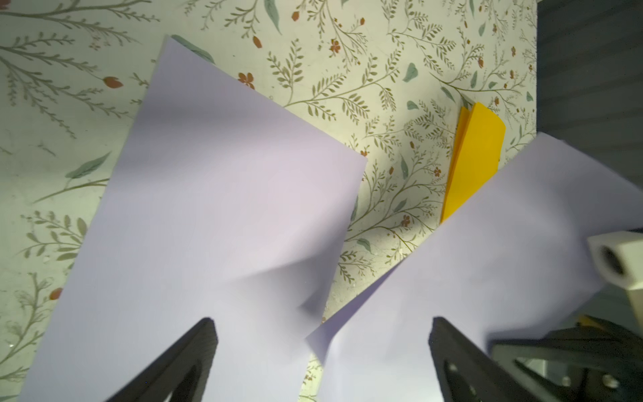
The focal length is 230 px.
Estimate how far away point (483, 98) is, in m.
0.377
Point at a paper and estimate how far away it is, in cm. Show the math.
Pixel: (217, 229)
Edges: (93, 219), (321, 314)
Span in pixels = sqrt((321 - 93)^2 + (314 - 219)^2) = 247 px
Physical span: about 21.1 cm
Distance from the camera = focal length * physical span / span in pixels = 230 * 21.1 / 247 = 19.6 cm
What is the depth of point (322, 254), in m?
0.244
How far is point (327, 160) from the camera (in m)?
0.243
